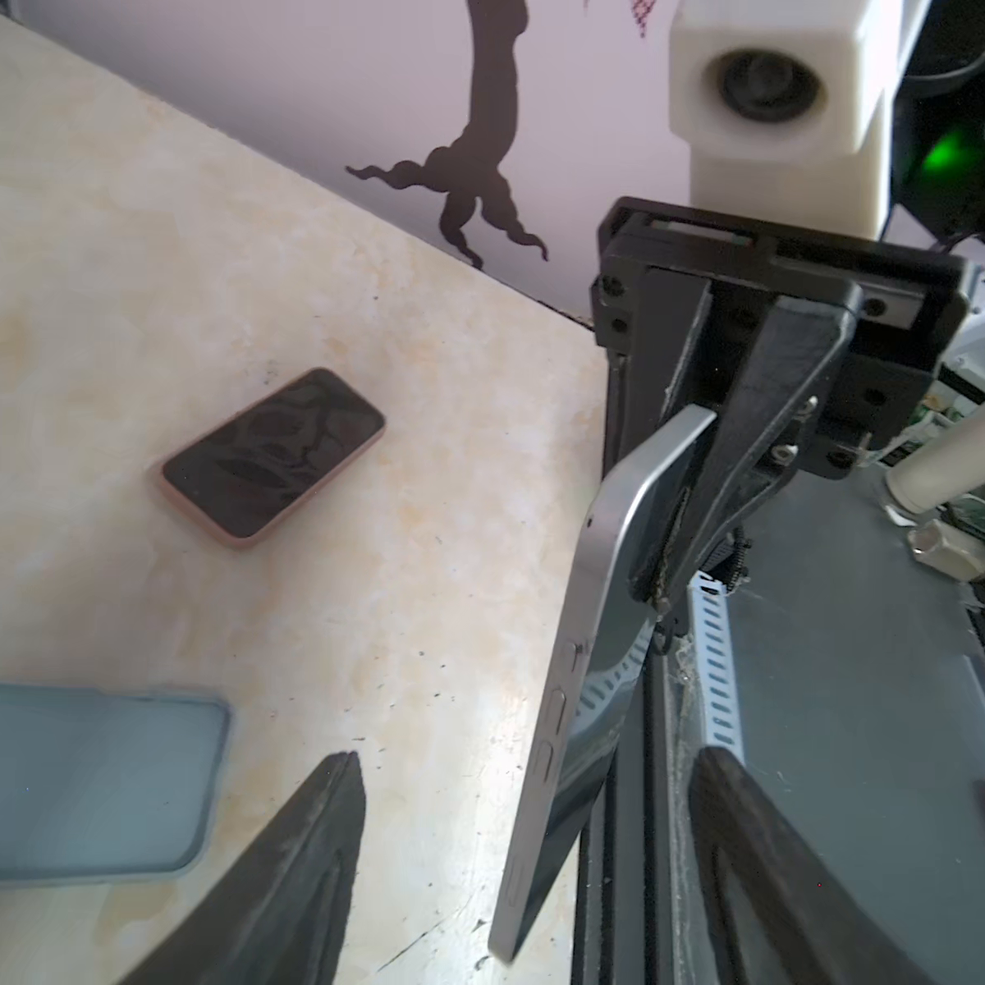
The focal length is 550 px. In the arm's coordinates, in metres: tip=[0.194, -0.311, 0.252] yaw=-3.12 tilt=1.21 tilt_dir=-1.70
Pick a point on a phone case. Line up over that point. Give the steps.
Phone case: at (57, 785)
Going straight down, the gripper lands at: (325, 915)
Offset right in the picture ~ -0.126 m
Offset up in the picture ~ 0.041 m
Picture right, in the arm's axes = (cos(yaw), sin(yaw)) = (cos(-3.12), sin(-3.12)) = (-1.000, -0.022)
Picture up, in the arm's axes = (-sin(yaw), cos(yaw)) = (0.022, -1.000)
Move = offset right * picture right + offset up * picture up = -0.126 * (-1.000, -0.022) + 0.041 * (0.022, -1.000) = (0.127, -0.038) m
Goal = tip + move = (0.194, -0.311) + (0.127, -0.038) = (0.321, -0.349) m
Length of the move = sqrt(0.127**2 + (-0.038)**2) = 0.133 m
Already lined up (within 0.02 m)? 0.133 >= 0.02, so no
